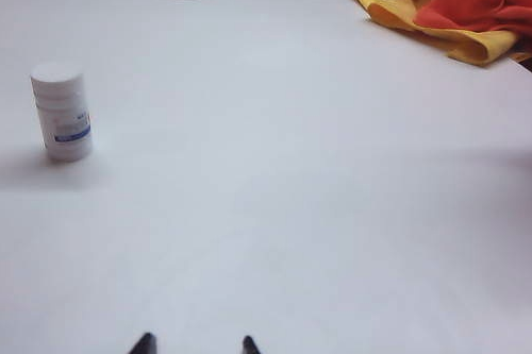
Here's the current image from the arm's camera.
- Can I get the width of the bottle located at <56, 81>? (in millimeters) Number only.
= 30
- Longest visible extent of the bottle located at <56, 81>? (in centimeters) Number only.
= 6.8
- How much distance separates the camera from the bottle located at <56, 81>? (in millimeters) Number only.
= 307
